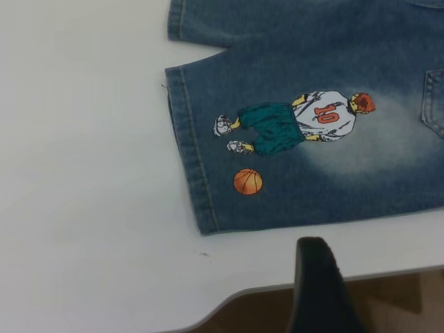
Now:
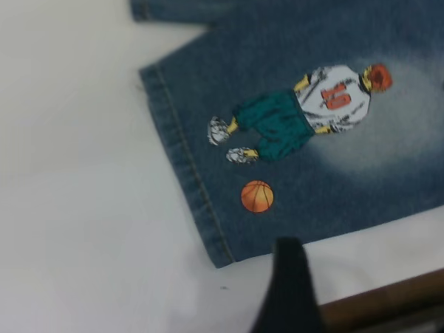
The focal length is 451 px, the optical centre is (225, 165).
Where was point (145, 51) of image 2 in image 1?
[173, 61]
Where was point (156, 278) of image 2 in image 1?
[145, 237]
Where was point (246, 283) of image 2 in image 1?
[226, 249]
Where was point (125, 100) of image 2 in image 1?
[149, 94]
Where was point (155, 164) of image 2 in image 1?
[164, 145]
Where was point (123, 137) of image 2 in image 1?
[140, 122]
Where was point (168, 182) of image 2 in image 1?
[172, 160]
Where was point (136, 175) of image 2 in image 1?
[145, 152]
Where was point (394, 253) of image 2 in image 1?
[363, 238]
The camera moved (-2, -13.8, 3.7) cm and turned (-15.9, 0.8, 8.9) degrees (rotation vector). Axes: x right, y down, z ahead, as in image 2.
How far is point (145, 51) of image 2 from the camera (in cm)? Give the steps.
Match in image 1: (173, 61)
Lens distortion: small
Without the rotation = (173, 61) rotated by (15.9, -0.8, -8.9) degrees = (133, -72)
Disparity in y = -72 - 51 = -123 px
Pixels from centre = -72 - 165 = -237 px
Depth = (focal length · move down - pixels from centre · move ahead) / disparity = (451 · (-13.8) - (-237) · 3.7) / (-123) = (-6223.8 - (-876.9)) / (-123) = -5346.9 / (-123) = 43.5 cm
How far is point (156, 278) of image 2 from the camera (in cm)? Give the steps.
Match in image 1: (145, 237)
Lens distortion: small
Without the rotation = (145, 237) rotated by (15.9, -0.8, -8.9) degrees = (142, 123)
Disparity in y = 123 - 278 = -155 px
Pixels from centre = 123 - 165 = -42 px
Depth = (focal length · move down - pixels from centre · move ahead) / disparity = (451 · (-13.8) - (-42) · 3.7) / (-155) = (-6223.8 - (-155.4)) / (-155) = -6068.4 / (-155) = 39.2 cm
